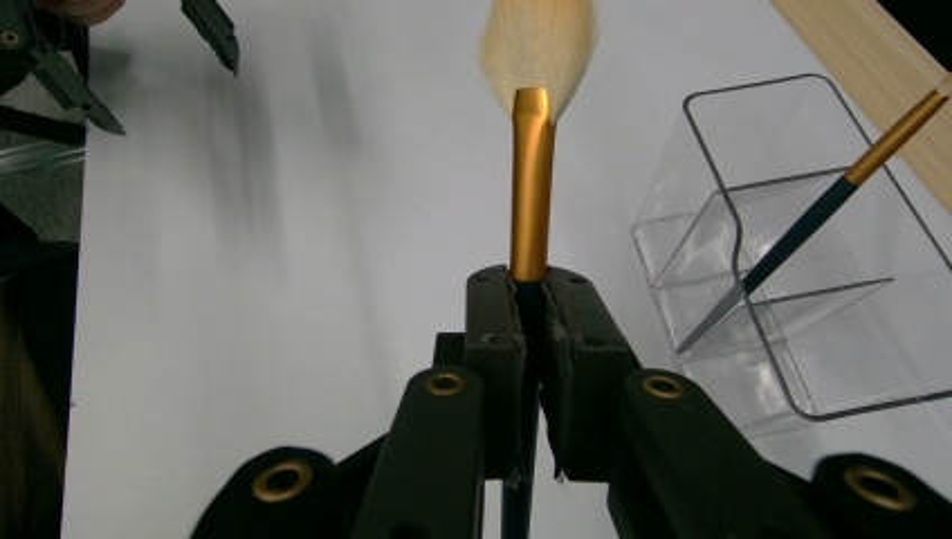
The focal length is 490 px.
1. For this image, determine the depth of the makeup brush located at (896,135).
170 mm
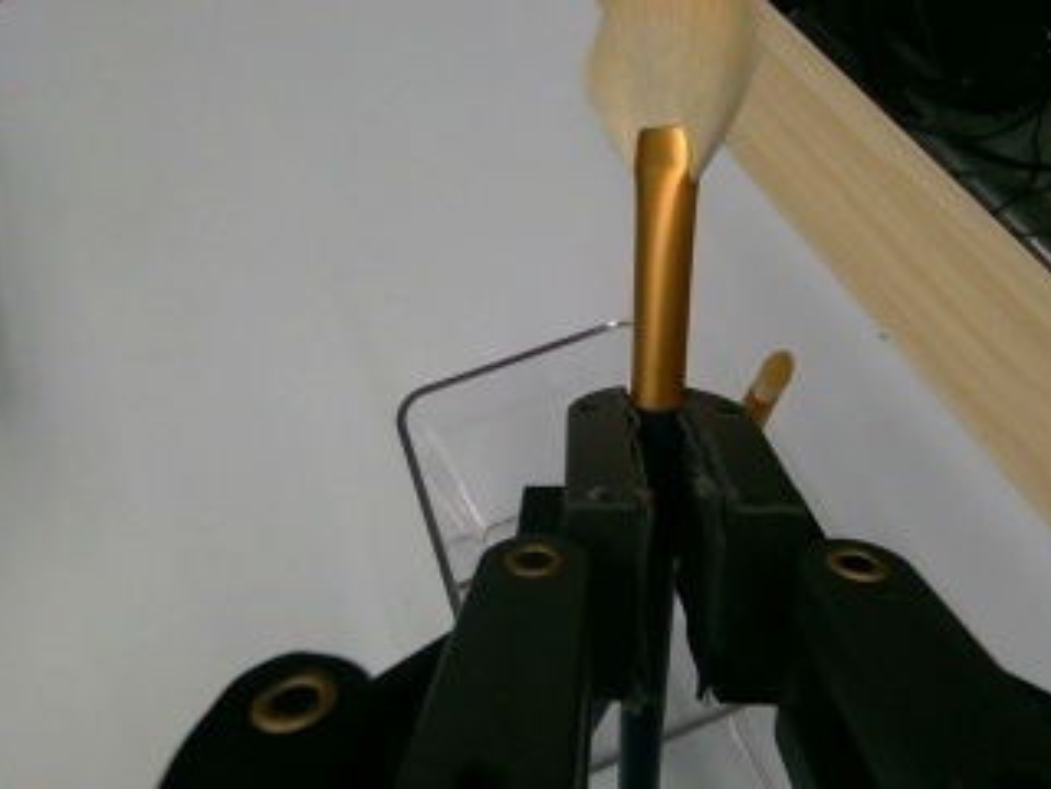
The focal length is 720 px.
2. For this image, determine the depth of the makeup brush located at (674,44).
87 mm
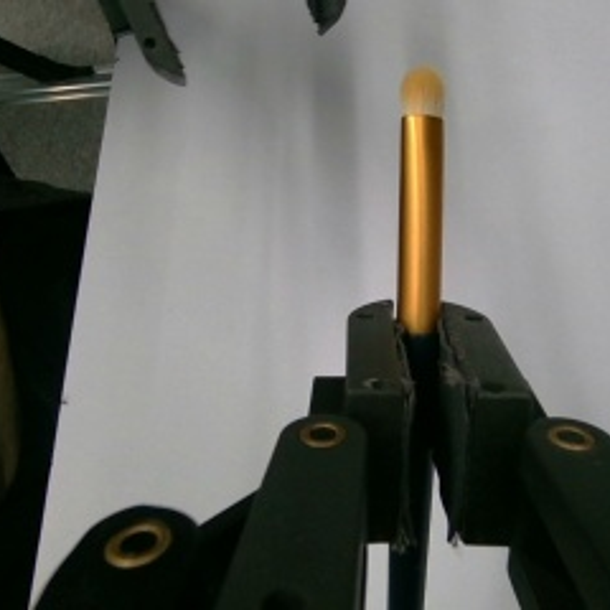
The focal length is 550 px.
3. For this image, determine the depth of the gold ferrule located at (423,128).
93 mm
